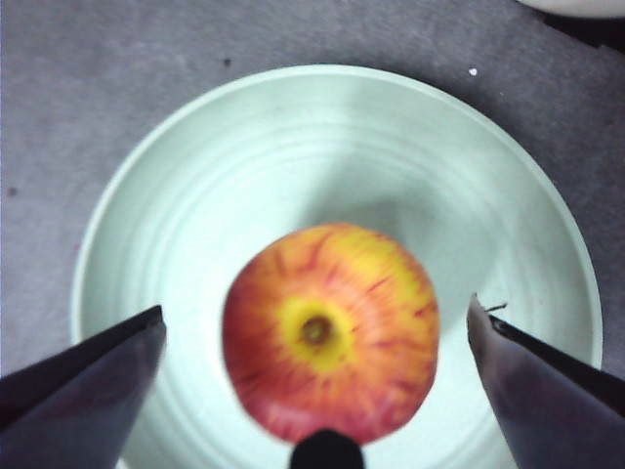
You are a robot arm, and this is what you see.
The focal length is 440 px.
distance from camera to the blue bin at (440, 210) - not in this picture
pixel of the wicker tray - not in frame
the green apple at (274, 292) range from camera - not in this picture
